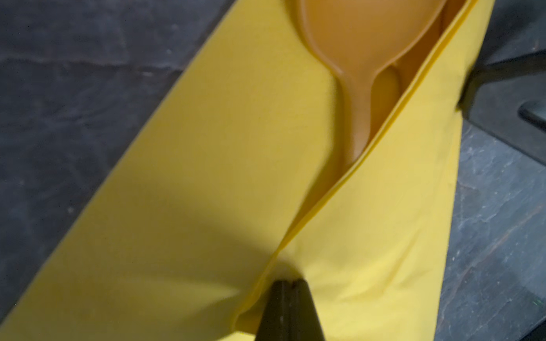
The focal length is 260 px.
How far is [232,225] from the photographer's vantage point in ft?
0.262

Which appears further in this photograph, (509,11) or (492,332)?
(492,332)

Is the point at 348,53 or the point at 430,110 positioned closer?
the point at 348,53

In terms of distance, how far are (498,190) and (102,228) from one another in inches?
7.03

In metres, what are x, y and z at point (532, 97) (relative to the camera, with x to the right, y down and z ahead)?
(0.084, -0.022, 0.079)

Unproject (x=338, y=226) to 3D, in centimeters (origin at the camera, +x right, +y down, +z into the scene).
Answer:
(2.4, 1.8, 9.5)

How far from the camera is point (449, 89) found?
88 mm

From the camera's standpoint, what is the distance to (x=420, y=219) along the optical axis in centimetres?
11.2

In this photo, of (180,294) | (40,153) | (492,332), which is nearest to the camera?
(40,153)

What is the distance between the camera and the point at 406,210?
0.105 metres

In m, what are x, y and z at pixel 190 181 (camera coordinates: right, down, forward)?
(-0.021, 0.002, 0.070)

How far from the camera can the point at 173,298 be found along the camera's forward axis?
0.272 feet

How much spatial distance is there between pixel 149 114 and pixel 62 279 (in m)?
0.044

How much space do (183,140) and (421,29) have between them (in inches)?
2.65

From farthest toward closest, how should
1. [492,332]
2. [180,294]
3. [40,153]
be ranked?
[492,332]
[180,294]
[40,153]

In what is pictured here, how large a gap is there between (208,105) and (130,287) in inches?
2.02

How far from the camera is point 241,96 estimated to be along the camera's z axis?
0.217 ft

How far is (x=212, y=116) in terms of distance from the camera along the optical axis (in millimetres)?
66

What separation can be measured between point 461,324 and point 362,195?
0.534 ft

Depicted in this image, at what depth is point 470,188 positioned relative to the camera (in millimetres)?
125

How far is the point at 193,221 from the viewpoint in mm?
75

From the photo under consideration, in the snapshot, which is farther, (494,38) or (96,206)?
(494,38)
